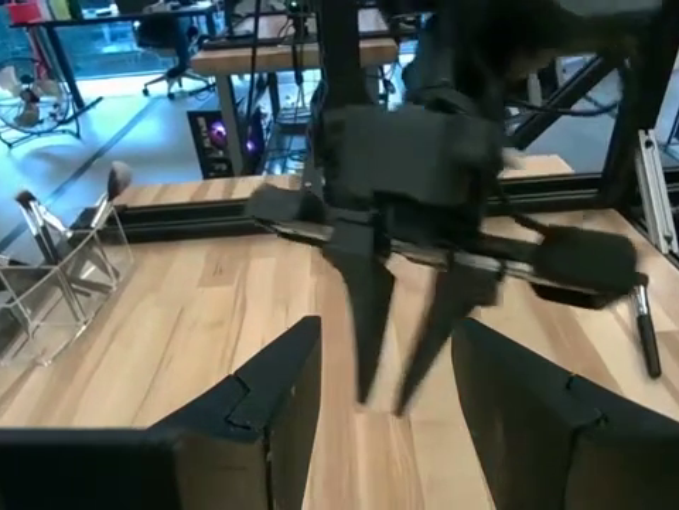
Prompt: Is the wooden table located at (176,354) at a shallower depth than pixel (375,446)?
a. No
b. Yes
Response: a.

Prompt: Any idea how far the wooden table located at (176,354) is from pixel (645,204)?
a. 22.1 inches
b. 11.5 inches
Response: a.

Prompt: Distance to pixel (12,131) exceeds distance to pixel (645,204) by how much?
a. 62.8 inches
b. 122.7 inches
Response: b.

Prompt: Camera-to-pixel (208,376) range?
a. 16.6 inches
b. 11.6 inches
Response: a.

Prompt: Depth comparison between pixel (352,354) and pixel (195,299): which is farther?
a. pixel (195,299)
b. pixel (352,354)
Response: a.

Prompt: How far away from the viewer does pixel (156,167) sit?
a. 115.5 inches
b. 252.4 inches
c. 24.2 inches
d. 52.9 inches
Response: a.

